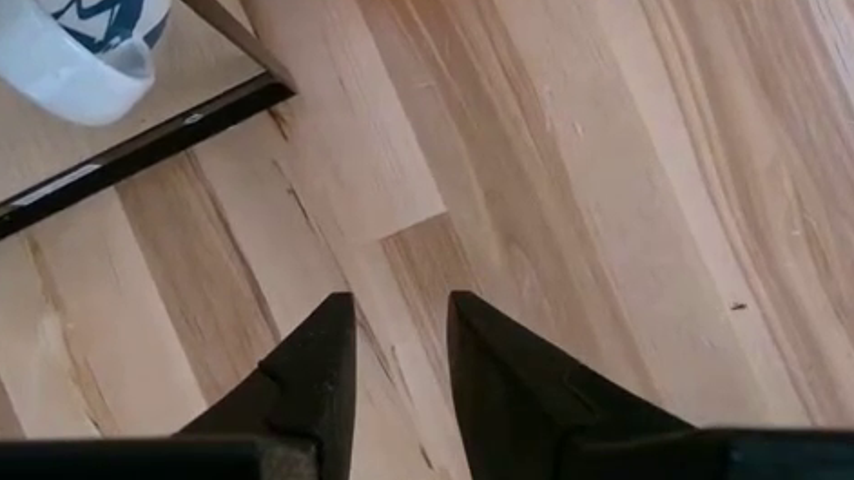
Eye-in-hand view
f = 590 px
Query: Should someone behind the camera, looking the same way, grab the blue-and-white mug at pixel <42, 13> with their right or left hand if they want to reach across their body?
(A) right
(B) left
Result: (A) right
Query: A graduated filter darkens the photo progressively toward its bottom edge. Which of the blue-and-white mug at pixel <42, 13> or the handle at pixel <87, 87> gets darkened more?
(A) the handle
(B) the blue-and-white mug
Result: (A) the handle
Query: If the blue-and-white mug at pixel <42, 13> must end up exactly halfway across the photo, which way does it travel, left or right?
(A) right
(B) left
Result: (A) right
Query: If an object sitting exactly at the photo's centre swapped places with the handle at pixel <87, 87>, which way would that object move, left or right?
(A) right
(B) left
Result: (B) left
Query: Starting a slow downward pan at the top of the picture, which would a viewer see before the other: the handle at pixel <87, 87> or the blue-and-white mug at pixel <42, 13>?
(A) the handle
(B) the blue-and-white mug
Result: (B) the blue-and-white mug
